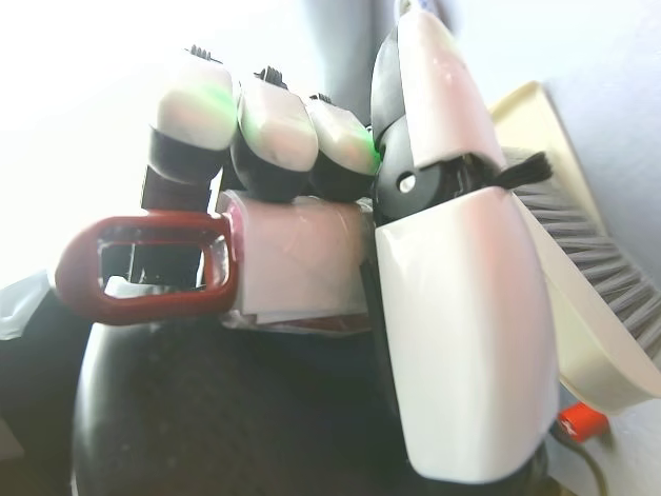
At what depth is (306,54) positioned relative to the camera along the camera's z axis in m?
0.343

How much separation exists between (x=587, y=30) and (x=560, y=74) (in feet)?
0.084

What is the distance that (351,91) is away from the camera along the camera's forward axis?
1.360 ft

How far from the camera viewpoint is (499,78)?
0.218 metres

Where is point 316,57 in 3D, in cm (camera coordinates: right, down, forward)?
(-1.5, -19.7, 35.2)

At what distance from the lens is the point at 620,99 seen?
5.86 inches

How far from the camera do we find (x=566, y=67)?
168 millimetres

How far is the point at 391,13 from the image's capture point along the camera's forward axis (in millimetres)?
314

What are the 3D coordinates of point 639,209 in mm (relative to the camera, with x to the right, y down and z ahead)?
(156, -20, 160)

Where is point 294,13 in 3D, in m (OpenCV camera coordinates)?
(-0.033, -0.212, 0.306)

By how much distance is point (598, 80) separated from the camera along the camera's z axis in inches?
6.12

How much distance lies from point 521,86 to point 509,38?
0.093 ft

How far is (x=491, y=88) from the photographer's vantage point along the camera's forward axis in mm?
229

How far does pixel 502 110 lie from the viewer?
22.7cm
